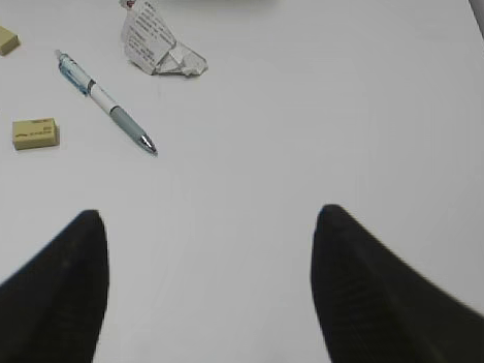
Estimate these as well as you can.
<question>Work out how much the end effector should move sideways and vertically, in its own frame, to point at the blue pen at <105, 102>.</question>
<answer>You'd move 8.6 centimeters left and 7.7 centimeters down.</answer>
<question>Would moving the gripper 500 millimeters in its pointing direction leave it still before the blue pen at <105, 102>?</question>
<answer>No</answer>
